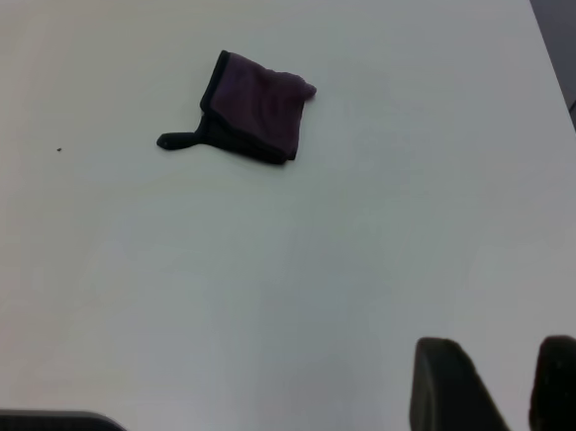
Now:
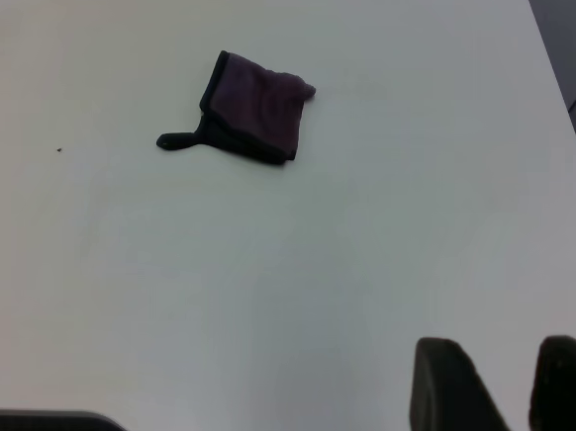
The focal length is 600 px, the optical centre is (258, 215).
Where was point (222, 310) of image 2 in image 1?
[222, 310]
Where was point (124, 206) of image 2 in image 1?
[124, 205]
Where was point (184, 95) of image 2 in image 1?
[184, 95]
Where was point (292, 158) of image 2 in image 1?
[292, 158]
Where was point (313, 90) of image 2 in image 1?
[313, 90]
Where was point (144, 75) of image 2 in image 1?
[145, 75]
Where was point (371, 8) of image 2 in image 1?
[372, 8]
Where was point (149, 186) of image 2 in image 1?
[150, 186]
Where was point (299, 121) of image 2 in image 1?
[299, 120]
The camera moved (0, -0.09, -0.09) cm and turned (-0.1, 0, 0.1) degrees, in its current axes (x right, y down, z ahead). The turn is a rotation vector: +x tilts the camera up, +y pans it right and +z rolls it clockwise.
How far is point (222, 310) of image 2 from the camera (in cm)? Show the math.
Match in image 1: (222, 310)
Lens distortion: small
Corrected for the turn = (222, 310) rotated by (0.1, 0, -0.1) degrees = (222, 309)
Disparity in y = 309 - 310 = -1 px, too small to triangulate
Depth: about 49.7 cm
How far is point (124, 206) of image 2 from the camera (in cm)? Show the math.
Match in image 1: (124, 205)
Lens distortion: small
Corrected for the turn = (124, 205) rotated by (0.1, 0, -0.1) degrees = (124, 204)
Disparity in y = 204 - 206 = -2 px, too small to triangulate
Depth: about 54.6 cm
